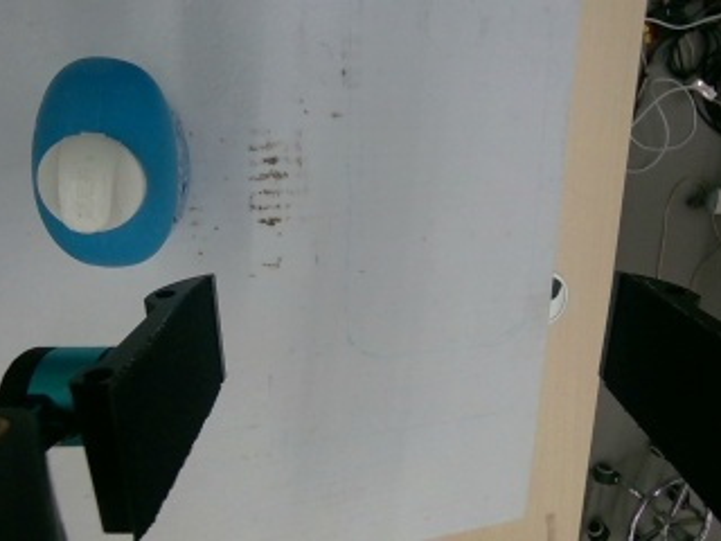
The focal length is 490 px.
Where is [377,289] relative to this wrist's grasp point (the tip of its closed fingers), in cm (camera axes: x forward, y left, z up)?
(30.0, -0.5, -1.0)

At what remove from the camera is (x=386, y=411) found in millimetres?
439

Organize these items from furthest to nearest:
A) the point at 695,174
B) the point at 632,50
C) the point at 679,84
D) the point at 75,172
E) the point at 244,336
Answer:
the point at 695,174 > the point at 679,84 > the point at 632,50 > the point at 244,336 > the point at 75,172

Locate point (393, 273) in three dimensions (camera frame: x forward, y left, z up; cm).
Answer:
(41.4, -2.7, -0.3)

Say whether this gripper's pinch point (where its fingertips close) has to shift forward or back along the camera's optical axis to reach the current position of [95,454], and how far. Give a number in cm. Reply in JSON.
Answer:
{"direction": "back", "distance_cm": 4.8}

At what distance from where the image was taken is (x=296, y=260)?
0.386 metres

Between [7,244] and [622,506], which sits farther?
[622,506]

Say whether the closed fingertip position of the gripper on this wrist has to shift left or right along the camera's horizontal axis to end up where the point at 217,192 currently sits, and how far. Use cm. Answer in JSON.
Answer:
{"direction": "left", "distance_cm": 11.3}

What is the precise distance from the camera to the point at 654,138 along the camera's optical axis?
51.79 inches

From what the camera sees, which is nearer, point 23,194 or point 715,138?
point 23,194

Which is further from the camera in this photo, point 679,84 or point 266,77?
point 679,84

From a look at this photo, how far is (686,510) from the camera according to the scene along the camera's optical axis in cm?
157.8

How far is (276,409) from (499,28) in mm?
364

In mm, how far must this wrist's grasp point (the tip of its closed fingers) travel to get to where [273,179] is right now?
277

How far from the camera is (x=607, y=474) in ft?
4.934

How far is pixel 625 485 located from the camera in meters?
1.545

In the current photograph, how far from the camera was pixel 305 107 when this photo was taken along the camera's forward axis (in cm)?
36.6

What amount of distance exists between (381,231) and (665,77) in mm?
1274

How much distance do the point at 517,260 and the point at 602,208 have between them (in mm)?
124

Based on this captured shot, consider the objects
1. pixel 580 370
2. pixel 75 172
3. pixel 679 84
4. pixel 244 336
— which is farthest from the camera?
pixel 679 84

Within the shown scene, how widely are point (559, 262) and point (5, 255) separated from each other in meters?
0.467

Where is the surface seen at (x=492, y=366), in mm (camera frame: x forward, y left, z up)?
(465, -125, -91)

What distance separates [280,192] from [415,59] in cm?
15.0

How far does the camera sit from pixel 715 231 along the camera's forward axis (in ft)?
4.785

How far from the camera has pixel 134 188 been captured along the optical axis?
0.554ft

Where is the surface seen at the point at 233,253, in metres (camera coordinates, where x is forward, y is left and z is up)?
(0.370, 0.096, 0.013)

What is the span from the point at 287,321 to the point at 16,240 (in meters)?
0.194
